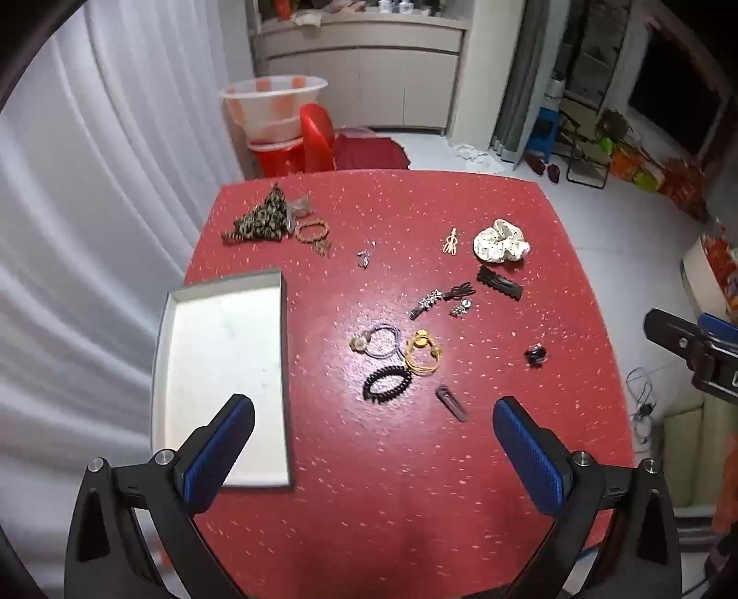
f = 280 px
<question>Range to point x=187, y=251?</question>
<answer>66.0 cm</answer>
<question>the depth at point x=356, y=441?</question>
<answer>31.6 cm</answer>
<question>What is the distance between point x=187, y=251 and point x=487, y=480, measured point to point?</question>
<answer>84.3 cm</answer>
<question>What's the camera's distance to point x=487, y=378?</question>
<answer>35.0 cm</answer>
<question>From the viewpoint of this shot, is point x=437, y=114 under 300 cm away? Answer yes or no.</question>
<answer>yes</answer>
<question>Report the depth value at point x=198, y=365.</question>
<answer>35.1 cm</answer>
